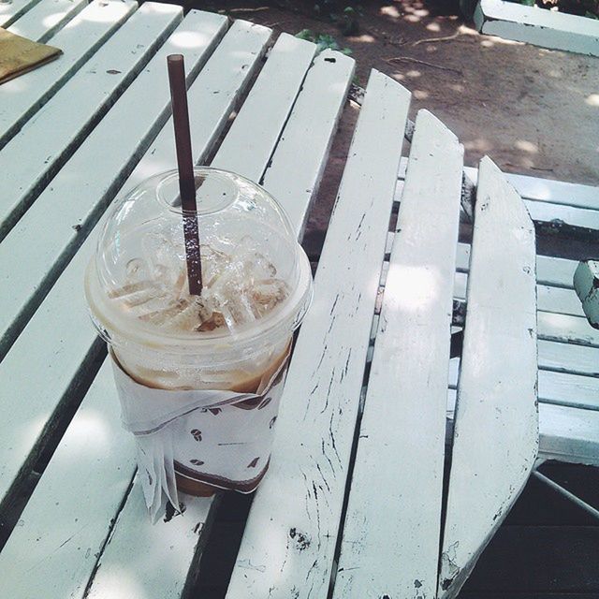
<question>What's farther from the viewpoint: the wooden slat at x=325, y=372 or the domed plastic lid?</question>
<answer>the wooden slat</answer>
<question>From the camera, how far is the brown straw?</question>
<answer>43.2 centimeters</answer>
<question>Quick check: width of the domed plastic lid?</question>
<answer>9.8 centimeters</answer>
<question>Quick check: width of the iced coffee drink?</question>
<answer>8.9 centimeters</answer>
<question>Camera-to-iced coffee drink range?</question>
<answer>43.8 centimeters</answer>
